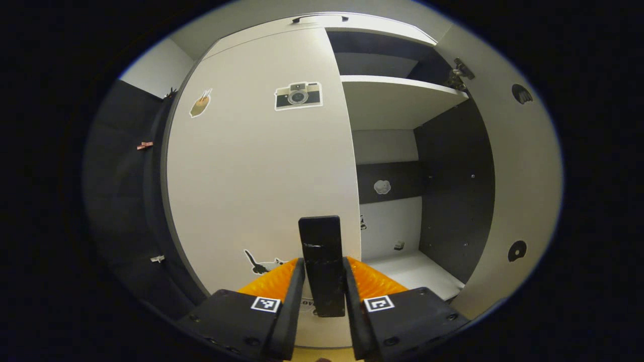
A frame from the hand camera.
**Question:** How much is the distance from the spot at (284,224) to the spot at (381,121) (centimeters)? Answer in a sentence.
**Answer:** The direct distance between the spot at (284,224) and the spot at (381,121) works out to 35 centimeters.

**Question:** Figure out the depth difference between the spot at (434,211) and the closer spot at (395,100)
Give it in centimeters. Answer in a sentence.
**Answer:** The additional distance from the camera to the spot at (434,211), beyond the spot at (395,100), is 13 centimeters.

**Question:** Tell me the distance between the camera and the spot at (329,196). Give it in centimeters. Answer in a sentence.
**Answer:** In this image, the depth of the spot at (329,196) is roughly 14 centimeters.

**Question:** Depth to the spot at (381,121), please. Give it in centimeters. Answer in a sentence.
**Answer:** The distance between the camera and the spot at (381,121) comes out to 34 centimeters.

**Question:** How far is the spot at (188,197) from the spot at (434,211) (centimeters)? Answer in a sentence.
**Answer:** Between the spot at (188,197) and the spot at (434,211), the distance is 52 centimeters.

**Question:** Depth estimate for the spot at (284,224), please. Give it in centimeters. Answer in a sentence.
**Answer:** Along the camera's viewing axis, the spot at (284,224) is 14 centimeters out.

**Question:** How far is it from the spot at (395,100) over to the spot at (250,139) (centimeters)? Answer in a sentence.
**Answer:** A string stretched from the spot at (395,100) to the spot at (250,139) would measure 24 centimeters.

